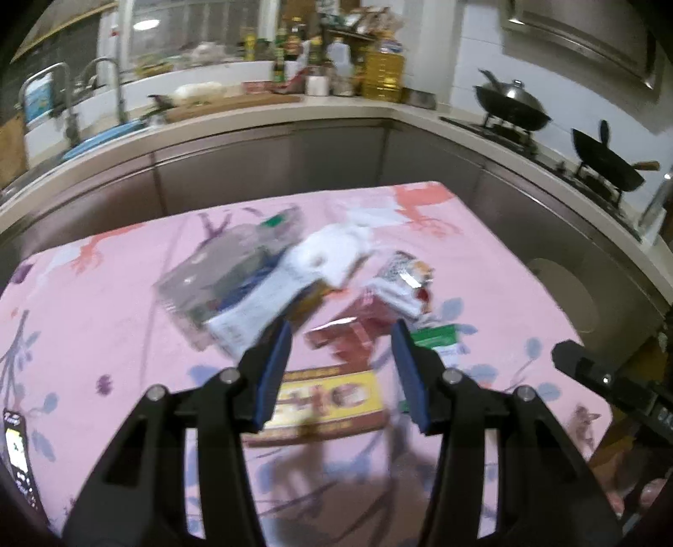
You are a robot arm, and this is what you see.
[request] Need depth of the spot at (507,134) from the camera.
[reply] 27.0 inches
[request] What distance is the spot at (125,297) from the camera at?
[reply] 9.9 inches
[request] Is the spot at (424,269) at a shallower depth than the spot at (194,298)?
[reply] No
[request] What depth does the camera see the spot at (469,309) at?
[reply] 11.6 inches
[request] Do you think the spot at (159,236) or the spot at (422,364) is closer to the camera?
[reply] The spot at (422,364)
